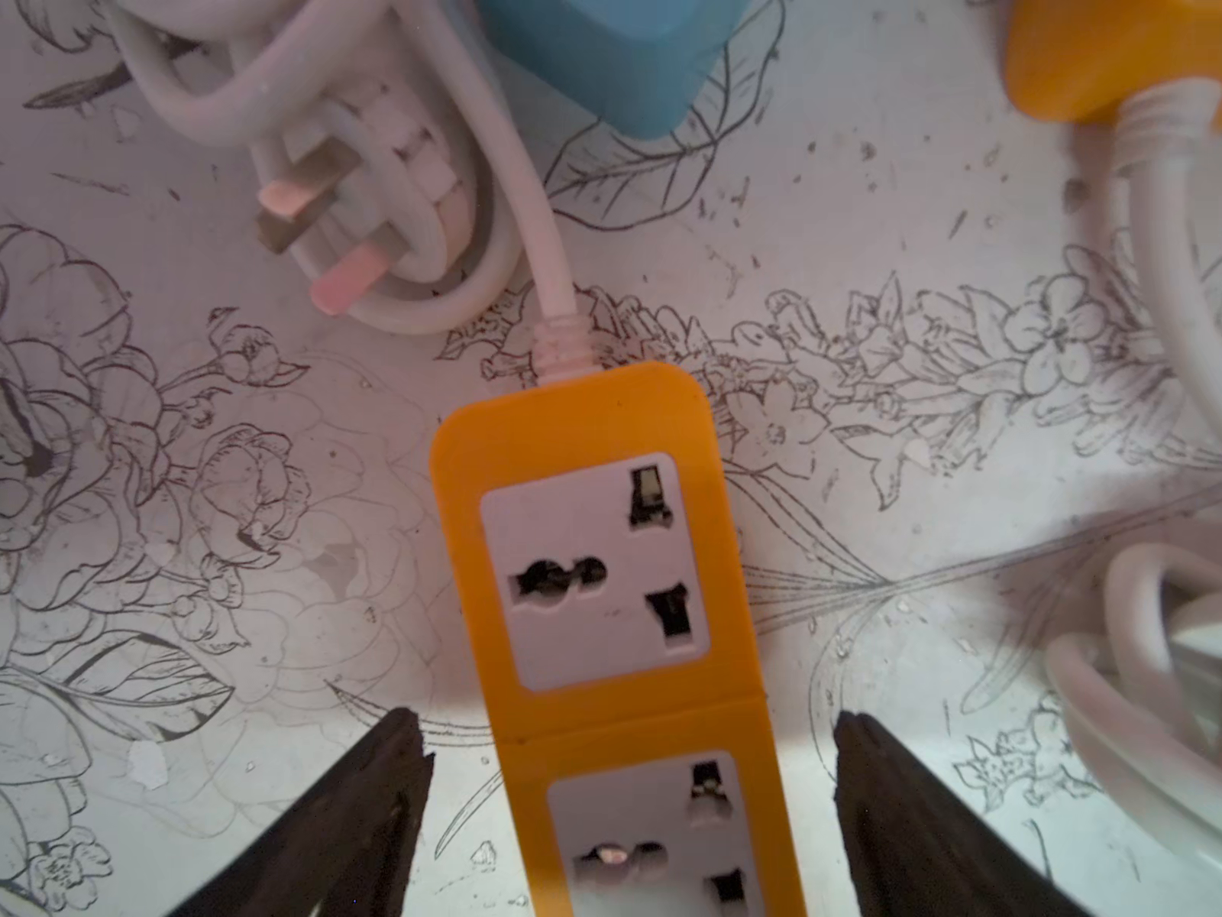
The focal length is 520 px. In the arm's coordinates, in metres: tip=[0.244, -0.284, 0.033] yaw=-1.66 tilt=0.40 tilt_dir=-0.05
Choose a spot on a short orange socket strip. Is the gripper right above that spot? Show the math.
Short orange socket strip: at (606, 571)
Where the gripper would land: (634, 739)
Error right in the picture ≈ -0.004 m
Error up in the picture ≈ 0.033 m
Picture right, in the arm's axes = (cos(yaw), sin(yaw)) = (cos(-1.66), sin(-1.66)) = (-0.089, -0.996)
Picture up, in the arm's axes = (-sin(yaw), cos(yaw)) = (0.996, -0.089)
Move = error right × picture right + error up × picture up = -0.004 × (-0.089, -0.996) + 0.033 × (0.996, -0.089) = (0.033, 0.001) m
Target = tip + move = (0.244, -0.284) + (0.033, 0.001) = (0.277, -0.283) m
Distance to move = √(0.033² + 0.001²) = 0.033 m
Lined up (within 0.02 m)? 0.033 ≥ 0.02, so no
